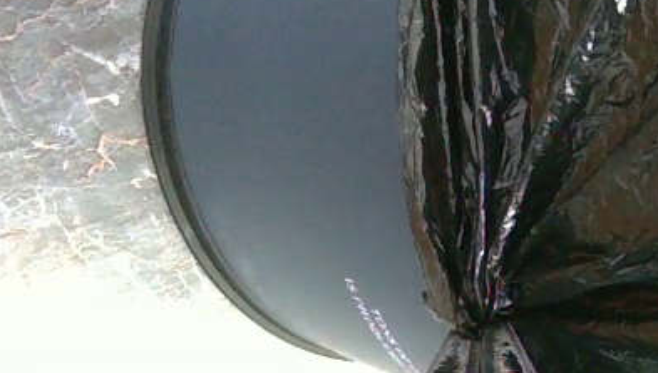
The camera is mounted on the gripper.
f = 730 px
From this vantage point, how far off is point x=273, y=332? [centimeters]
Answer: 28.5 centimeters from the camera.
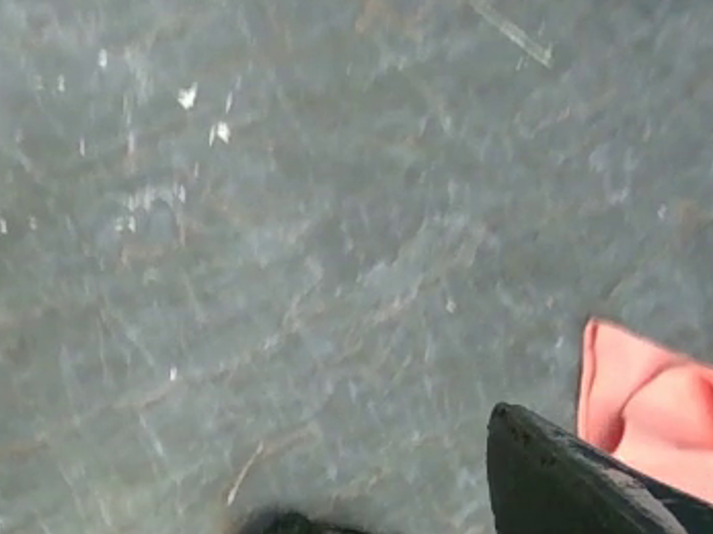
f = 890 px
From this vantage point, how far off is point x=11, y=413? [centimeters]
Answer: 36.7 centimeters from the camera.
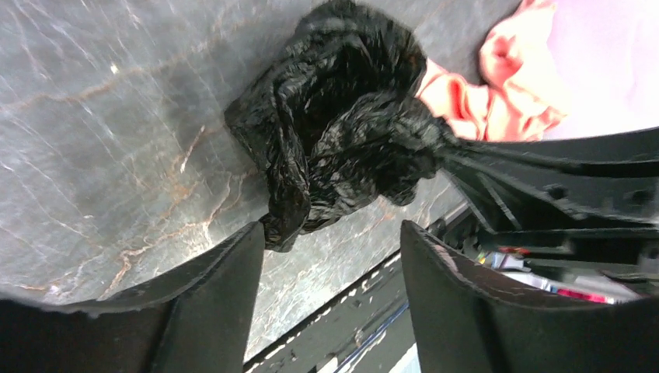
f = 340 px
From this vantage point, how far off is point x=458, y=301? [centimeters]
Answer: 8.1 centimeters from the camera.
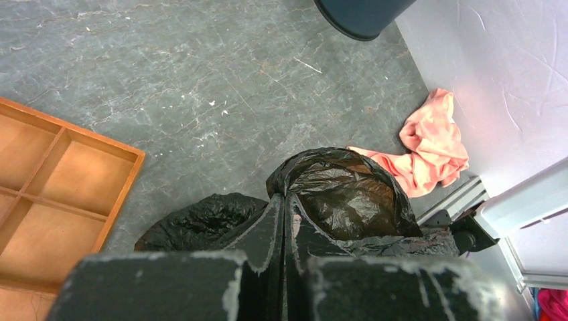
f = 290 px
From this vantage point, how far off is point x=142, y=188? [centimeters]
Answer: 38.8 centimeters from the camera.
